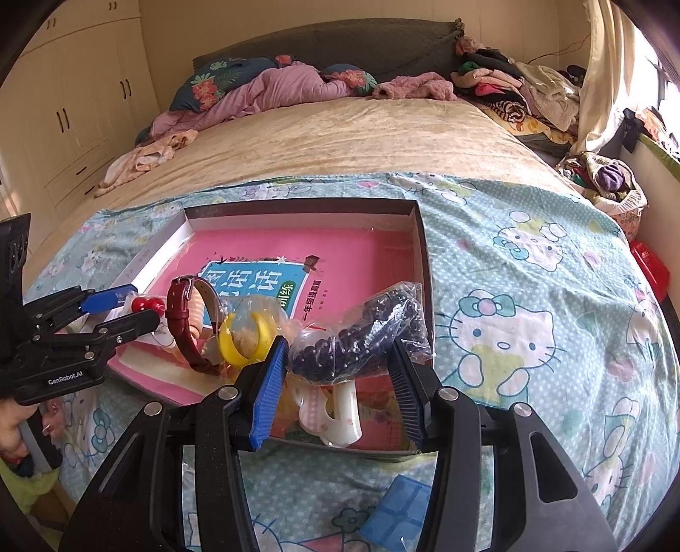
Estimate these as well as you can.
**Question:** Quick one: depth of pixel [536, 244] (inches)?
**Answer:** 9.3 in.

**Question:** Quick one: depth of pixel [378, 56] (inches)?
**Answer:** 50.1 in.

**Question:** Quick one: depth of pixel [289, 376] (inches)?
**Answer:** 5.1 in.

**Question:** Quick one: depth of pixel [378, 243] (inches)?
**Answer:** 10.1 in.

